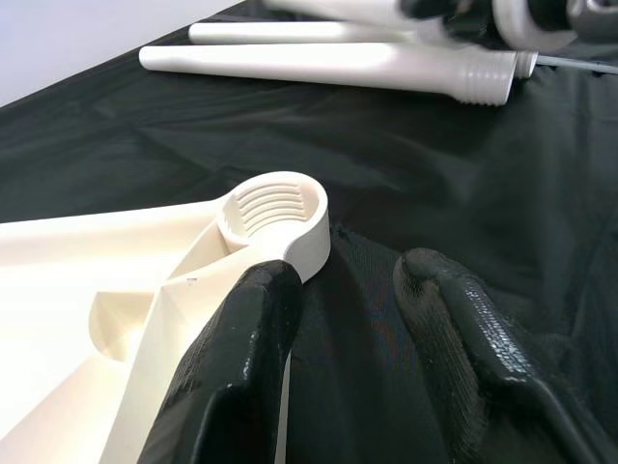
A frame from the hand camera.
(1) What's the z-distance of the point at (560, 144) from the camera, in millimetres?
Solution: 243
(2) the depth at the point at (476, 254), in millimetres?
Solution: 191
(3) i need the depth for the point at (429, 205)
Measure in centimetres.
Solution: 22.0
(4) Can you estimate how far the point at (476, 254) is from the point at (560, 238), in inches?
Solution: 1.7
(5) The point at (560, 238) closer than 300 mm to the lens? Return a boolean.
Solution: true
